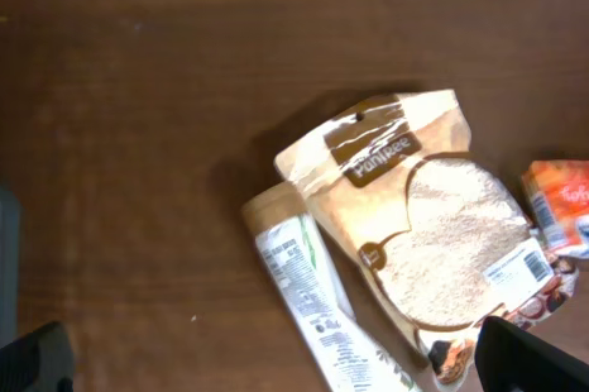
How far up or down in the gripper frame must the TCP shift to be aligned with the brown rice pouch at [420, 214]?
87 millimetres down
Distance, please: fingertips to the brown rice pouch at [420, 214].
About 268 millimetres
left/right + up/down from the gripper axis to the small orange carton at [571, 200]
231 millimetres to the right, then 69 millimetres down
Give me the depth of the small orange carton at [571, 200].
About 317 millimetres
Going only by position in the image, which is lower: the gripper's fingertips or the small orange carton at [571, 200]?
The gripper's fingertips
